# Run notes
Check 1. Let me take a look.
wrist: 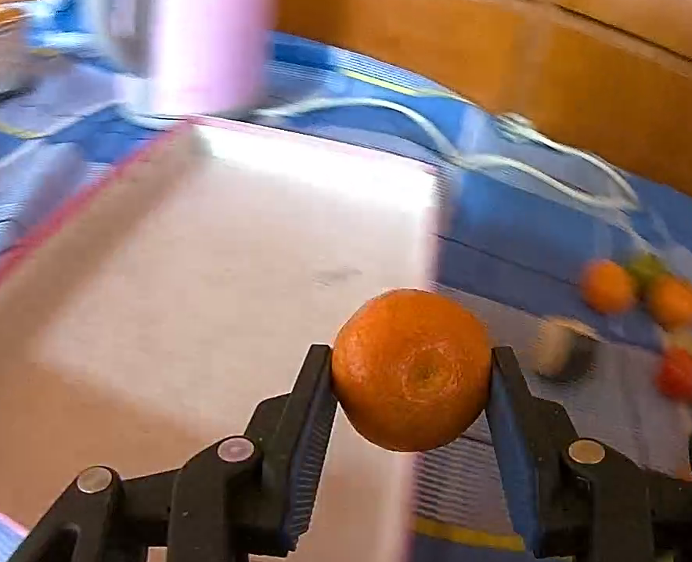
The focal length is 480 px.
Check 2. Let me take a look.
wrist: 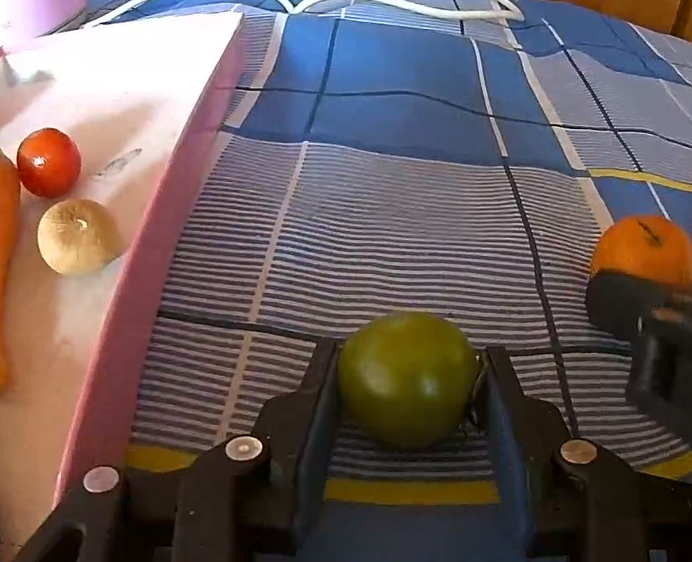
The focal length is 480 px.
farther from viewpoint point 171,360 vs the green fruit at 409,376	Point 171,360.
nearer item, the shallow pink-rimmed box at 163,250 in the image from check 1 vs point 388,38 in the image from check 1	The shallow pink-rimmed box at 163,250 in the image from check 1.
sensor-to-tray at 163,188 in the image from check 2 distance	5 in.
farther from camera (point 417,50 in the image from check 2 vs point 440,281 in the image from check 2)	Point 417,50 in the image from check 2.
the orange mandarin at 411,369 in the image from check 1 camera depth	4 in.
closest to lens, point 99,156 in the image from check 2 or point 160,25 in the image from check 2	Point 99,156 in the image from check 2.
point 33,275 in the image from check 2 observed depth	6 in.
